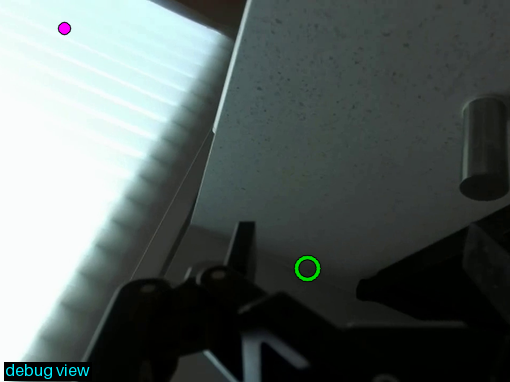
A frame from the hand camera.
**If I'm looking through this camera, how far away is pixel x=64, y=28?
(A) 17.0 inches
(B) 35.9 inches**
(B)

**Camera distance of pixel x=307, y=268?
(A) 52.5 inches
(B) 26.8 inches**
(B)

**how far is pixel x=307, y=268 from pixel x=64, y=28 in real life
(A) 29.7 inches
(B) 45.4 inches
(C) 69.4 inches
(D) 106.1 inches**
(A)

